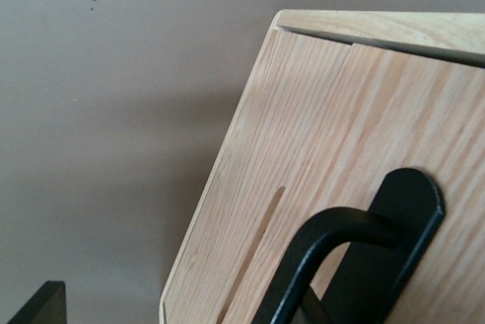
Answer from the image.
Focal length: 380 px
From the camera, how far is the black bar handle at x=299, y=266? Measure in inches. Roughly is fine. 5 inches
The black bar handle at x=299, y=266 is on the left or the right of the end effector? right
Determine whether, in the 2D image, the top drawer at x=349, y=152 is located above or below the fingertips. above
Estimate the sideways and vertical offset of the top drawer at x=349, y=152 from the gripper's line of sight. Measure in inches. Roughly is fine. 3 inches right / 2 inches up
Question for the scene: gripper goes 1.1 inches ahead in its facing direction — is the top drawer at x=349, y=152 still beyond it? nope
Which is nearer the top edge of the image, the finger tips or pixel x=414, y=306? the finger tips
